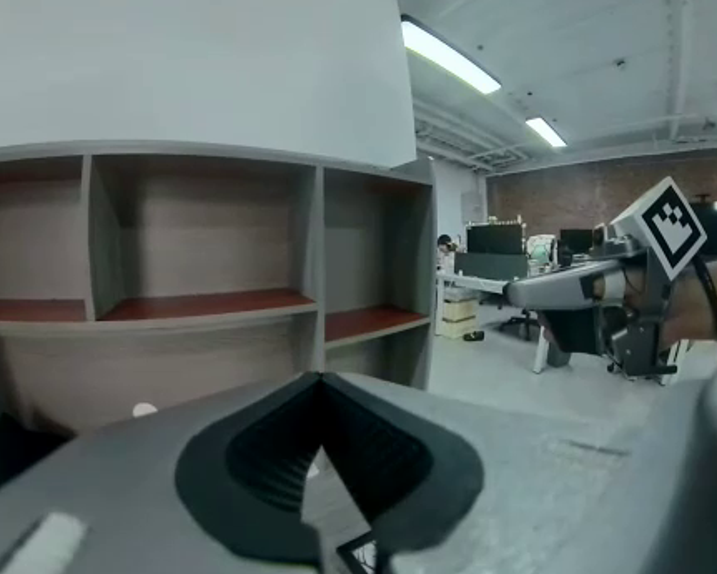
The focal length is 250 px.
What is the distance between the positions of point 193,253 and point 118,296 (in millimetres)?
139

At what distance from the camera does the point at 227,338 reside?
16.25 inches

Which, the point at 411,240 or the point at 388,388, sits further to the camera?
the point at 411,240

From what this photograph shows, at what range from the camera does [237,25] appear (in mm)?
294

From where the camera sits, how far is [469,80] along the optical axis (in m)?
1.565

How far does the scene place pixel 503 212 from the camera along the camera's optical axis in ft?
15.487

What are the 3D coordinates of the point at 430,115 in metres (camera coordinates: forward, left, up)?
(2.732, -0.985, 2.127)

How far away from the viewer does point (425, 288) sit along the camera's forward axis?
52.5 centimetres

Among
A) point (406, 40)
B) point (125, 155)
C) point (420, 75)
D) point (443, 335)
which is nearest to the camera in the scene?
point (125, 155)

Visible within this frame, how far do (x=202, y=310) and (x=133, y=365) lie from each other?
7.92 inches

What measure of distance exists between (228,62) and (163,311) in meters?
0.457

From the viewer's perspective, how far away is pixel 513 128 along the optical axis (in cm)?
308.4

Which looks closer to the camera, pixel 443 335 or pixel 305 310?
pixel 305 310

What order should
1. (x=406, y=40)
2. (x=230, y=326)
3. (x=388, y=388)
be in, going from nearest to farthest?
(x=388, y=388) < (x=230, y=326) < (x=406, y=40)

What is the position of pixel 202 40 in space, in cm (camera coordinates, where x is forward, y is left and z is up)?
(26.9, 27.4, 45.2)

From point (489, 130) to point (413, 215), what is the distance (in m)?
3.926

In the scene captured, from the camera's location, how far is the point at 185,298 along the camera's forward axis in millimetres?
343

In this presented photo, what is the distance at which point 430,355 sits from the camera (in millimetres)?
544

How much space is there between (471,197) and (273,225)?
16.864ft

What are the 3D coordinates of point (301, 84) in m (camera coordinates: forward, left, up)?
(0.398, 0.102, 0.410)

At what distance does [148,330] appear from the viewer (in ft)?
1.082

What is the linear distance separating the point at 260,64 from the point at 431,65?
2.480 metres
